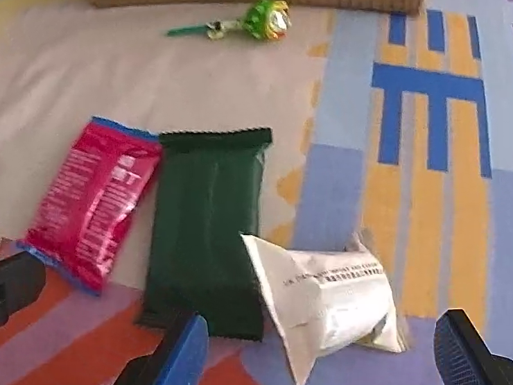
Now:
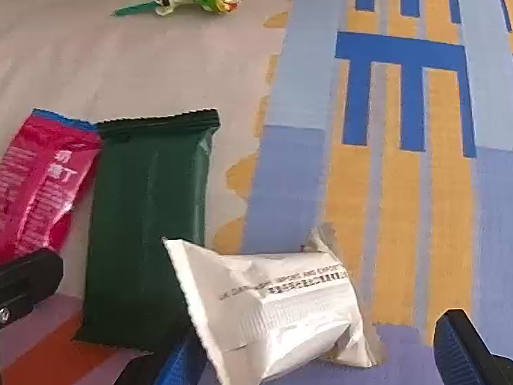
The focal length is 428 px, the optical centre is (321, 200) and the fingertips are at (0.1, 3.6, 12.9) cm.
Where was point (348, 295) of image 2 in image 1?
[386, 288]
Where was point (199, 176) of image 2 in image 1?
[255, 185]
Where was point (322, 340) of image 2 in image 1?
[365, 324]
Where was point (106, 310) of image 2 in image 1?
[168, 298]
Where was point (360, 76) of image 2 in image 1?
[392, 104]
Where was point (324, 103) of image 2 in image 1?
[362, 126]
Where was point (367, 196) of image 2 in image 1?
[398, 208]
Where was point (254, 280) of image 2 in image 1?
[314, 270]
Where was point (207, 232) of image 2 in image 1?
[261, 232]
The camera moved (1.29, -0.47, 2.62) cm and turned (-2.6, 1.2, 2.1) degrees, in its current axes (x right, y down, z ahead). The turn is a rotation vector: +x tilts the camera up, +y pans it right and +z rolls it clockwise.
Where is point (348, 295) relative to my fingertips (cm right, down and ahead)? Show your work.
In image 1: (386, 288)
Lens distortion: small
Without the rotation = (386, 288) rotated by (2.6, -1.2, -2.1) degrees = (379, 265)
Parallax in x = 379 - 348 = 31 px
Pixels from centre = 379 - 321 = 58 px
Depth = (focal length × move right - pixels from centre × move ahead) / parallax = (428 × 1.29 - 58 × 2.62) / 31 = (552.12 - 151.96) / 31 = 400.16 / 31 = 12.9 cm
Right of the camera = (x - centre x) × depth / focal length = (348 - 321) × 12.9 / 428 = 0.8 cm
Down from the camera = (y - centre y) × depth / focal length = (295 - 200) × 12.9 / 428 = 2.9 cm
Offset = (right, down, depth) - fingertips = (0.8, 2.9, 12.9) - (0.1, 3.6, 12.9) = (0.7, -0.7, 0.0) cm
Between the fingers? yes
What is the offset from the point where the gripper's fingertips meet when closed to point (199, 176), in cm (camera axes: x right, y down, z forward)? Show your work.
In image 1: (255, 185)
Lens distortion: small
Without the rotation = (255, 185) rotated by (2.6, -1.2, -2.1) degrees = (245, 168)
Parallax in x = 245 - 199 = 46 px
Pixels from centre = 245 - 321 = -76 px
Depth = (focal length × move right - pixels from centre × move ahead) / parallax = (428 × 1.29 - (-76) × 2.62) / 46 = (552.12 - (-199.12)) / 46 = 751.24 / 46 = 16.3 cm
Right of the camera ≈ -4.8 cm
Down from the camera ≈ -0.9 cm
Offset = (right, down, depth) - fingertips = (-4.8, -0.9, 16.3) - (0.1, 3.6, 12.9) = (-4.9, -4.5, 3.4) cm
Between the fingers? no
